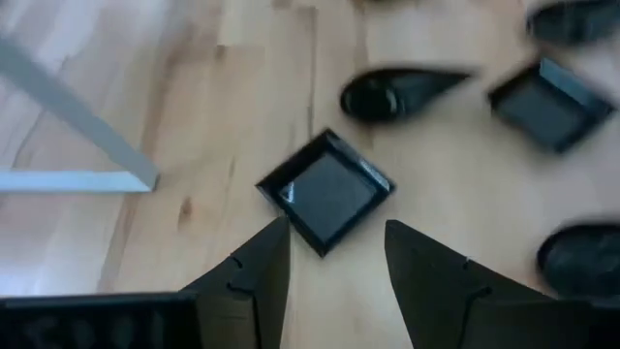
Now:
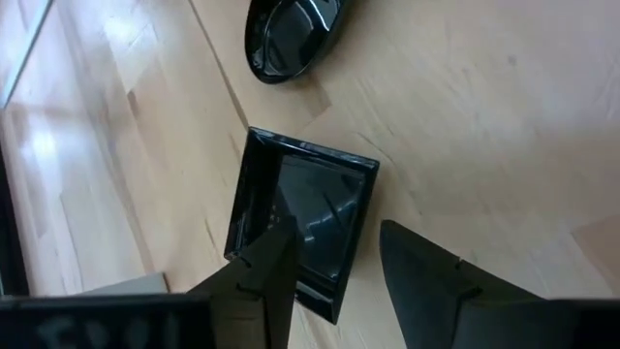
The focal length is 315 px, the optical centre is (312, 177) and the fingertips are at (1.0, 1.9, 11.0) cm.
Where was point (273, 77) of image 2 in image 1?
[350, 112]
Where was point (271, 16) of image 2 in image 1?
[377, 82]
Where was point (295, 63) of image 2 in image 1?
[369, 115]
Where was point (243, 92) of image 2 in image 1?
[322, 108]
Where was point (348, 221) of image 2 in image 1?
[355, 210]
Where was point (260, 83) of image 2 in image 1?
[339, 110]
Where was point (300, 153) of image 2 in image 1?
[342, 158]
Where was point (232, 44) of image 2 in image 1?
[331, 79]
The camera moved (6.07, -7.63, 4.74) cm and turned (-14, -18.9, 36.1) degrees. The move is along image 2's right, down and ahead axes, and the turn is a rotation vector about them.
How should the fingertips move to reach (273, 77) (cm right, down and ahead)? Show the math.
Same point in image 1: (350, 112)
Lens distortion: small
Without the rotation = (350, 112) rotated by (14, 18.9, -36.1) degrees = (383, -26)
Disparity in x = 383 - 273 = 110 px
Pixels from centre = 383 - 312 = 71 px
Depth = (focal length * move right - pixels from centre * move ahead) / disparity = (315 * 6.07 - 71 * 4.74) / 110 = (1912.05 - 336.54) / 110 = 1575.51 / 110 = 14.3 cm
Right of the camera = (x - centre x) * depth / focal length = (273 - 312) * 14.3 / 315 = -1.8 cm
Down from the camera = (y - centre y) * depth / focal length = (77 - 177) * 14.3 / 315 = -4.5 cm
Offset = (right, down, depth) - fingertips = (-1.8, -4.5, 14.3) - (1.0, 1.9, 11.0) = (-2.8, -6.4, 3.3) cm
If I closed now, would that point be between the fingertips? no
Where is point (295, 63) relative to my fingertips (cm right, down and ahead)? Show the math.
Same point in image 1: (369, 115)
Lens distortion: small
Without the rotation = (369, 115) rotated by (14, 18.9, -36.1) degrees = (405, -40)
Disparity in x = 405 - 295 = 110 px
Pixels from centre = 405 - 312 = 93 px
Depth = (focal length * move right - pixels from centre * move ahead) / disparity = (315 * 6.07 - 93 * 4.74) / 110 = (1912.05 - 440.82) / 110 = 1471.23 / 110 = 13.4 cm
Right of the camera = (x - centre x) * depth / focal length = (295 - 312) * 13.4 / 315 = -0.7 cm
Down from the camera = (y - centre y) * depth / focal length = (63 - 177) * 13.4 / 315 = -4.8 cm
Offset = (right, down, depth) - fingertips = (-0.7, -4.8, 13.4) - (1.0, 1.9, 11.0) = (-1.7, -6.7, 2.4) cm
If I closed now, would that point be between the fingertips? no
